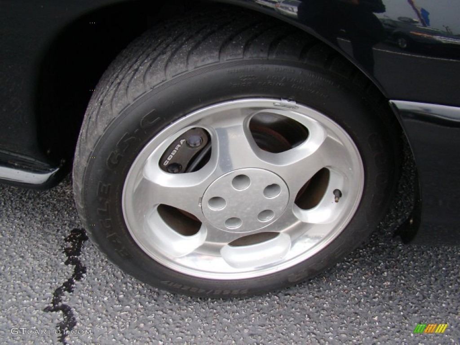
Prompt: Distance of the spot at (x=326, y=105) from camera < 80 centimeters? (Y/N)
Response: N

